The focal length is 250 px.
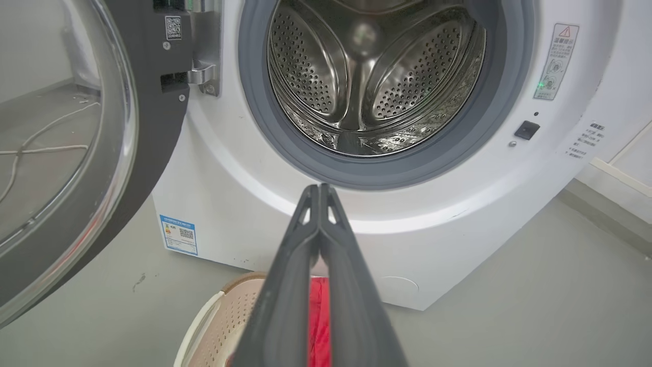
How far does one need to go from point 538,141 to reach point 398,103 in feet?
1.337

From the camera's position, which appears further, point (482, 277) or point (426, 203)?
point (482, 277)

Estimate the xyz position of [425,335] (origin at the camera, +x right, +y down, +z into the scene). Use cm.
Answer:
(23.0, 36.1, 56.9)

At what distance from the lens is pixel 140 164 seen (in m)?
0.270

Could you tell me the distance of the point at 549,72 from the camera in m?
0.276

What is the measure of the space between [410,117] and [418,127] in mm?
48

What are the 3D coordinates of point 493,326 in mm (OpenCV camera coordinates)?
(432, 381, 626)

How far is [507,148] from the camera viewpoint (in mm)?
336

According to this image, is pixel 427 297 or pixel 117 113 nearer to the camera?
pixel 117 113

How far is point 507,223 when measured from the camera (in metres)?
0.390

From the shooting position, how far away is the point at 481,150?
0.346m

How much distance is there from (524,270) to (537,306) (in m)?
0.129

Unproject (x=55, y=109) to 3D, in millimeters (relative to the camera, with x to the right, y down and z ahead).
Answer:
(-210, -53, 187)

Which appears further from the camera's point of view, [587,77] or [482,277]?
[482,277]

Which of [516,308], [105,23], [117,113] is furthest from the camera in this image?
[516,308]

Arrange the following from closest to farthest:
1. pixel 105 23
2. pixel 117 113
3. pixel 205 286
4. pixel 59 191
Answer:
pixel 105 23 → pixel 117 113 → pixel 59 191 → pixel 205 286

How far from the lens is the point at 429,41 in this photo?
1.966 ft

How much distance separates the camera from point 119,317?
0.451 metres

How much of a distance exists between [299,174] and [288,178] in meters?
0.021

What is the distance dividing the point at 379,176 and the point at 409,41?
0.408m

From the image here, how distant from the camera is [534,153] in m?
0.330

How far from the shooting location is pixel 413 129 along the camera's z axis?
67.6 centimetres

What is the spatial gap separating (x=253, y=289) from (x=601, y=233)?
1.583 metres
